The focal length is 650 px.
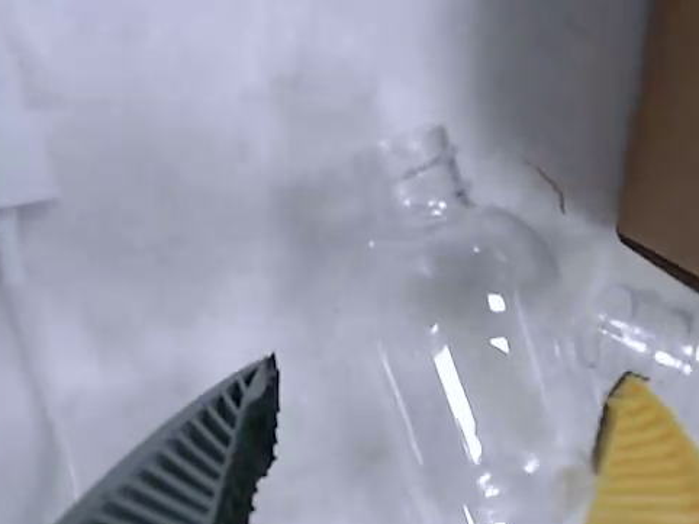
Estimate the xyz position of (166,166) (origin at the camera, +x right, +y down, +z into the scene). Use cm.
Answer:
(-3.9, -2.0, 14.0)

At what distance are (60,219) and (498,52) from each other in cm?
9.9

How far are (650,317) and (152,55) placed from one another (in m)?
0.122

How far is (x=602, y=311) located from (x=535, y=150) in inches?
1.56

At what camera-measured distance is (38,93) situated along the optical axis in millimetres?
136

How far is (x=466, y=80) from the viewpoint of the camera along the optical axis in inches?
5.42

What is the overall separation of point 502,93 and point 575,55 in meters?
0.016

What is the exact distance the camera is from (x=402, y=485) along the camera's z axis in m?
0.159

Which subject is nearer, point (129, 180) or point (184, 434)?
point (184, 434)

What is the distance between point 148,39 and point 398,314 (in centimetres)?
7.9

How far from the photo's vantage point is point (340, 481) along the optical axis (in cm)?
15.9

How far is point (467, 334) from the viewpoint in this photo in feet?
0.492

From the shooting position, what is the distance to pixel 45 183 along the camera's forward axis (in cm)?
13.9

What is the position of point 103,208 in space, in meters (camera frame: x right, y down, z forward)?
(-0.053, -0.012, 0.141)

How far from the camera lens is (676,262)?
4.64 inches

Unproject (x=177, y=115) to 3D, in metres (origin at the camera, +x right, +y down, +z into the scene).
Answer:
(-0.036, -0.031, 0.138)

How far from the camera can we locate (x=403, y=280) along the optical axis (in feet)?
0.482

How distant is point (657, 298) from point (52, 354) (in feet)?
0.451

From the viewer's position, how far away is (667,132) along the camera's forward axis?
0.405 feet

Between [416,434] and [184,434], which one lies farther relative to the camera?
[416,434]

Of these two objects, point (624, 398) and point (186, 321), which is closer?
point (624, 398)
